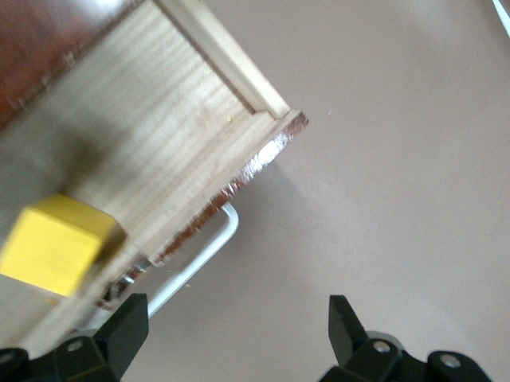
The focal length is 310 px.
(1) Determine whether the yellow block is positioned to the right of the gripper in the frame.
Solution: no
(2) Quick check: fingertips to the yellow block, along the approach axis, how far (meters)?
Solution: It's 0.038 m.
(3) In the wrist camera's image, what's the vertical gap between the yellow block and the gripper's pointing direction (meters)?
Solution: Looks like 0.030 m up.
